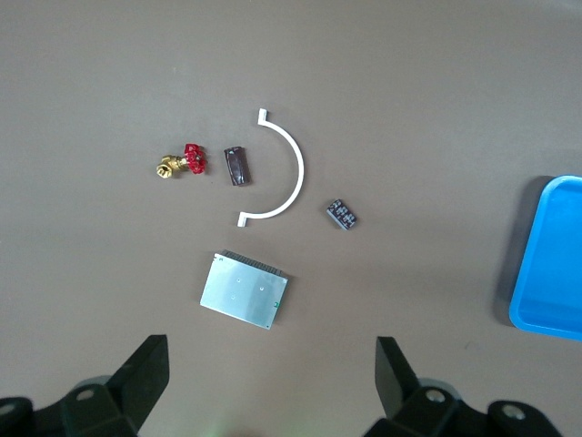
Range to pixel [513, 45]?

549 mm.

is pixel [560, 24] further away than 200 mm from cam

Yes.

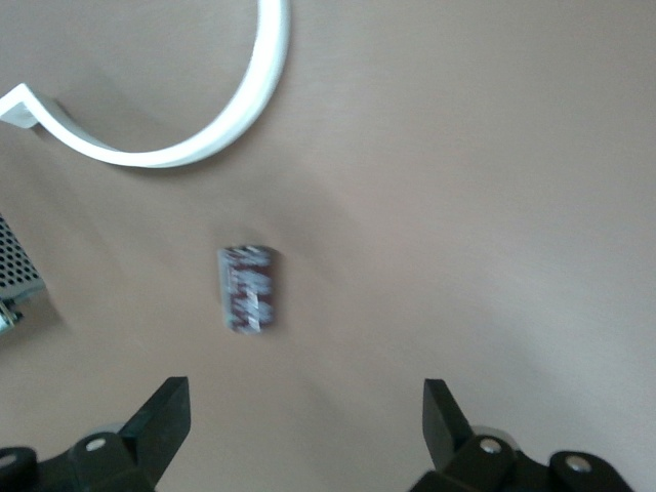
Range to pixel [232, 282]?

227 mm.

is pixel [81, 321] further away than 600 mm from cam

No.

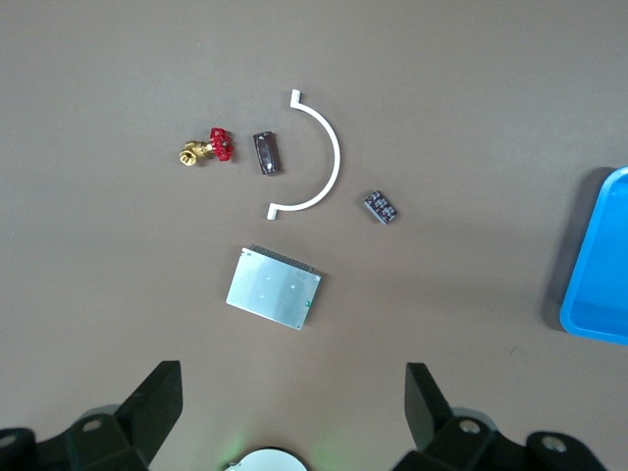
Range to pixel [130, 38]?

583 mm.

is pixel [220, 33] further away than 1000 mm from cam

No.

